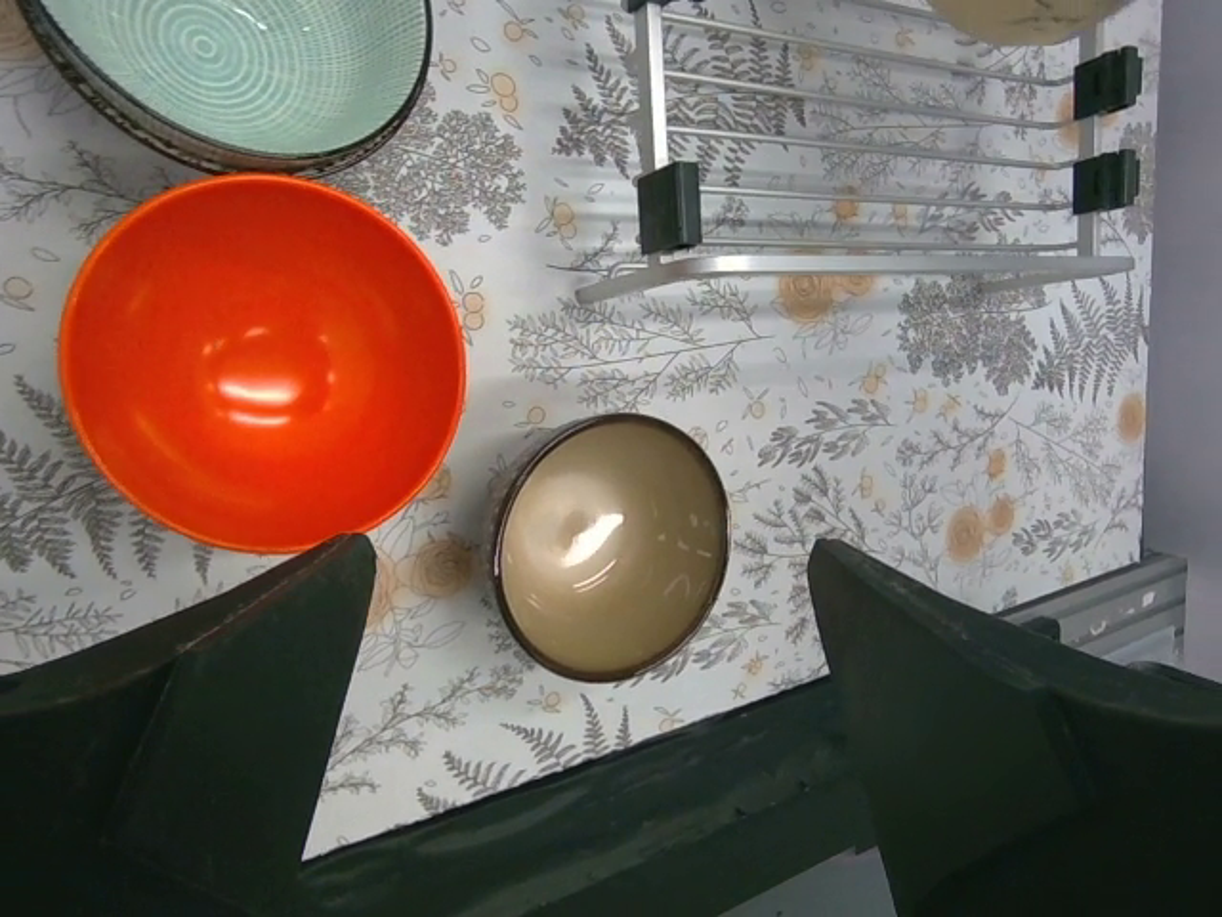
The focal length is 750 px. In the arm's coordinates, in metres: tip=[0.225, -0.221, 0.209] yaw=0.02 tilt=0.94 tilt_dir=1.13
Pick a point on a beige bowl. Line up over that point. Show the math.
Beige bowl: pixel (613, 516)
Spot straight below the gripper: (416, 500)
Gap right in the image ≈ 0.116 m
Gap up in the image ≈ -0.020 m
Image right, in the arm's axes = (cos(yaw), sin(yaw)) = (cos(0.02), sin(0.02)) = (1.000, 0.020)
Image up, in the arm's axes = (-sin(yaw), cos(yaw)) = (-0.020, 1.000)
Move = gap right × image right + gap up × image up = 0.116 × (1.000, 0.020) + (-0.020) × (-0.020, 1.000) = (0.116, -0.018) m
Goal = tip + move = (0.225, -0.221) + (0.116, -0.018) = (0.341, -0.239) m
Length of the move = √(0.116² + (-0.018)²) = 0.117 m
Already lined up (within 0.02 m)? 0.117 ≥ 0.02, so no
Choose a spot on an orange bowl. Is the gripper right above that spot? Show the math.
Orange bowl: pixel (264, 358)
Spot straight below the gripper: (416, 500)
Gap right in the image ≈ -0.041 m
Gap up in the image ≈ 0.046 m
Image right, in the arm's axes = (cos(yaw), sin(yaw)) = (cos(0.02), sin(0.02)) = (1.000, 0.020)
Image up, in the arm's axes = (-sin(yaw), cos(yaw)) = (-0.020, 1.000)
Move = gap right × image right + gap up × image up = -0.041 × (1.000, 0.020) + 0.046 × (-0.020, 1.000) = (-0.042, 0.045) m
Goal = tip + move = (0.225, -0.221) + (-0.042, 0.045) = (0.183, -0.176) m
Length of the move = √((-0.042)² + 0.045²) = 0.062 m
Lined up (within 0.02 m)? 0.062 ≥ 0.02, so no
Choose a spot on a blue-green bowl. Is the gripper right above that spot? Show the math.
Blue-green bowl: pixel (298, 86)
Spot straight below the gripper: (416, 500)
Gap right in the image ≈ -0.027 m
Gap up in the image ≈ 0.142 m
Image right, in the arm's axes = (cos(yaw), sin(yaw)) = (cos(0.02), sin(0.02)) = (1.000, 0.020)
Image up, in the arm's axes = (-sin(yaw), cos(yaw)) = (-0.020, 1.000)
Move = gap right × image right + gap up × image up = -0.027 × (1.000, 0.020) + 0.142 × (-0.020, 1.000) = (-0.030, 0.141) m
Goal = tip + move = (0.225, -0.221) + (-0.030, 0.141) = (0.195, -0.080) m
Length of the move = √((-0.030)² + 0.141²) = 0.144 m
Lined up (within 0.02 m)? 0.144 ≥ 0.02, so no
